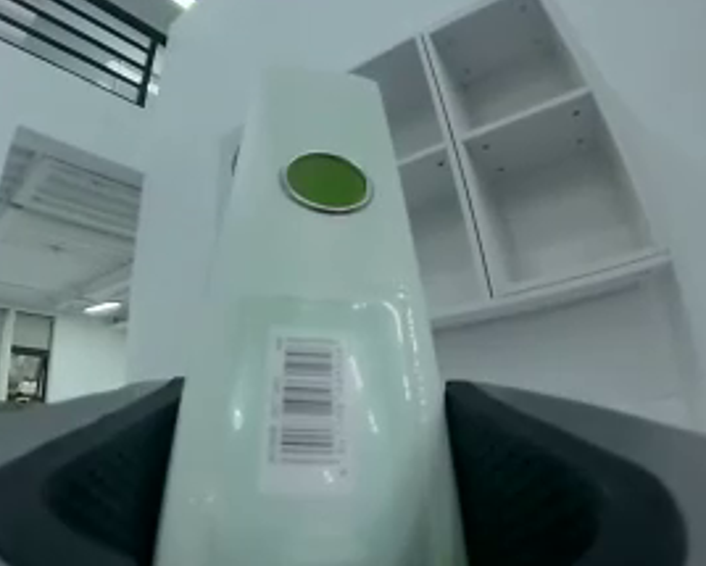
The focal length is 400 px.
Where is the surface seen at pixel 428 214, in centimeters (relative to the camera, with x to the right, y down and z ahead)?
(19.0, -16.7, 98.9)

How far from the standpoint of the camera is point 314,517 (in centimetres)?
6.9

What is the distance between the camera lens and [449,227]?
3.128 feet

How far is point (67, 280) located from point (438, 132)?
4.931 metres

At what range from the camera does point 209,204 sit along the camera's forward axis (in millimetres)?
1589

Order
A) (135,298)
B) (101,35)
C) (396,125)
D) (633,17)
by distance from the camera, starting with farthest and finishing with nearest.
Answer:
(101,35)
(135,298)
(396,125)
(633,17)

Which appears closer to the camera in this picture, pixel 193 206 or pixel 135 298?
pixel 193 206

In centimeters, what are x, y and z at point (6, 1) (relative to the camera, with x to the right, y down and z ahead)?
(-218.2, -163.5, 152.4)

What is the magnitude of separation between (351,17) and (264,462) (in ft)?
5.081

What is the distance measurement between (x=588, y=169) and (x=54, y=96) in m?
2.397

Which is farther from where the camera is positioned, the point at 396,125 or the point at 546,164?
the point at 396,125

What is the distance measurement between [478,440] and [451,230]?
2.967ft

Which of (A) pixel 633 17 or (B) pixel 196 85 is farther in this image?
(B) pixel 196 85

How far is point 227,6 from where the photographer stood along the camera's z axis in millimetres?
1859

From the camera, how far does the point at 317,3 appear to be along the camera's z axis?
54.15 inches

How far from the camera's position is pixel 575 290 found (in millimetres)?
622

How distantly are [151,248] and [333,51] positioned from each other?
50.79 inches

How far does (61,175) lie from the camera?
6.958ft

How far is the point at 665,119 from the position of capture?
2.224 feet

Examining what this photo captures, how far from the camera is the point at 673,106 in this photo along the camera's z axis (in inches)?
26.29

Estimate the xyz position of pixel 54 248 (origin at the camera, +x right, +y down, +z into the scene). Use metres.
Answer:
(-2.920, -0.199, 3.322)

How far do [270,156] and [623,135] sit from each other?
0.694 metres

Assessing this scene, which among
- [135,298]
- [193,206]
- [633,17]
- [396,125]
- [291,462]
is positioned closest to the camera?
[291,462]
